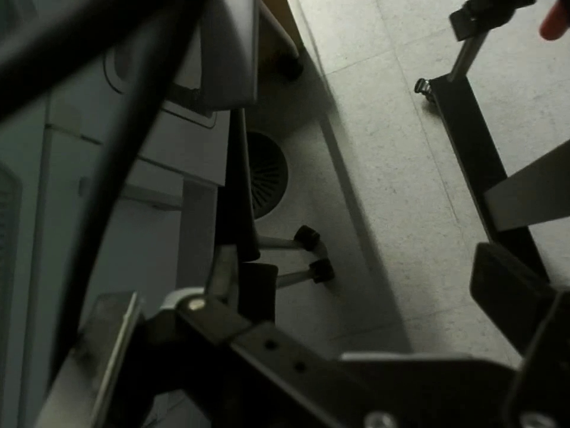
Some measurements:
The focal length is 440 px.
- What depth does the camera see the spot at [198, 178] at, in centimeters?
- I'd say 48.2 cm.
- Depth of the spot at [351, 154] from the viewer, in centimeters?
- 105.9 cm, roughly.
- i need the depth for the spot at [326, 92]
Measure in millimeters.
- Roughly 1091 mm.
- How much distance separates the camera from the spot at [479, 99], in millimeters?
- The spot at [479, 99] sits about 1001 mm away.
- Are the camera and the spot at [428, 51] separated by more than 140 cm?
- No.
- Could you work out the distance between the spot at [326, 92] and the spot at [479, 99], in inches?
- Just about 14.0 in.
